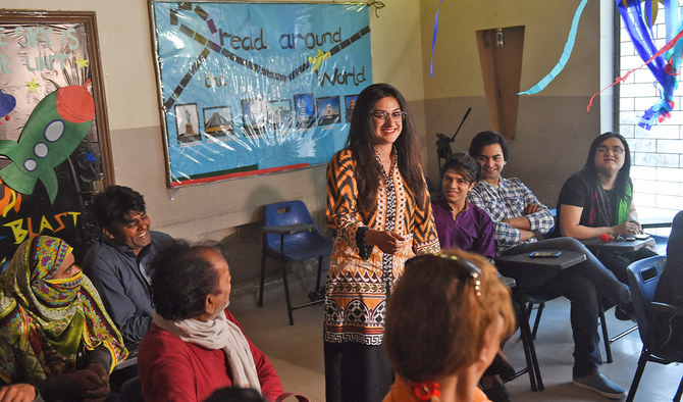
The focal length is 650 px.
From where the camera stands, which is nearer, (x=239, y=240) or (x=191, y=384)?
(x=191, y=384)

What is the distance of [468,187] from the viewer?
11.0 feet

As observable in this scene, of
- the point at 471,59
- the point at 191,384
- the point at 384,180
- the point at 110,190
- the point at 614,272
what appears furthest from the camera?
the point at 471,59

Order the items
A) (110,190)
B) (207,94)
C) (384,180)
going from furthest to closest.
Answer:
1. (207,94)
2. (110,190)
3. (384,180)

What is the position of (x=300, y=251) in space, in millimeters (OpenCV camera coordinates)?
(-297, 362, 4648)

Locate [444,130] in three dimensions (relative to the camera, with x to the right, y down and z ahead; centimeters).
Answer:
(91, -63, 571)

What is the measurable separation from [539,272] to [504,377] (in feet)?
2.24

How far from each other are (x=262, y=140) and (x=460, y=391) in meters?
3.81

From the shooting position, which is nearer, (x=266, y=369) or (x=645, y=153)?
(x=266, y=369)

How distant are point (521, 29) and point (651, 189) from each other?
5.22ft

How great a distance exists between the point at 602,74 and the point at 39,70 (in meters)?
3.72

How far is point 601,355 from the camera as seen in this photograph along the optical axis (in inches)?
142

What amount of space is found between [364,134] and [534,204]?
1861 mm

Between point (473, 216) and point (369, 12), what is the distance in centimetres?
260

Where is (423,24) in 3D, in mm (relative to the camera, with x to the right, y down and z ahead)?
(723, -1549, 5699)

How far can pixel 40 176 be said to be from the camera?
12.4 ft

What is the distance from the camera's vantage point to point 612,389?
3.10 m

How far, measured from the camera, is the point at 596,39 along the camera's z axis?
15.0 ft

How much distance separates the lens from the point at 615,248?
3.43 meters

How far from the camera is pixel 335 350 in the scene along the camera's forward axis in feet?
8.34

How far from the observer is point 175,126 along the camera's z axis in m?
4.34

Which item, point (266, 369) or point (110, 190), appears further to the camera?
point (110, 190)

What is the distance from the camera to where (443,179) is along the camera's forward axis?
3373mm
